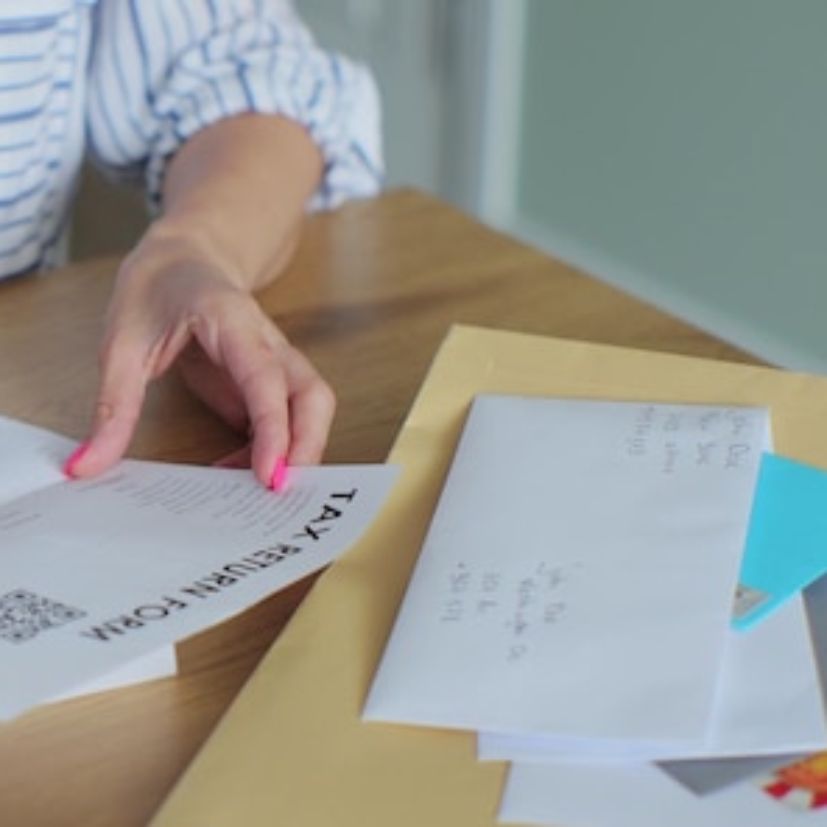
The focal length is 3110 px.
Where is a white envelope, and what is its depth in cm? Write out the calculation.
Pixel: (576, 571)
Edges: (426, 725), (741, 409)
Size in the image = √((741 − 426)² + (725 − 409)²) = 446 px
True size ≈ 13.1 cm
Depth = focal length × true size ÷ size in the image = 3110 × 13.1 ÷ 446 = 91.3 cm
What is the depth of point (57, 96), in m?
1.26
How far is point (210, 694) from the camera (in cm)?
89.2
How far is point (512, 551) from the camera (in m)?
0.92
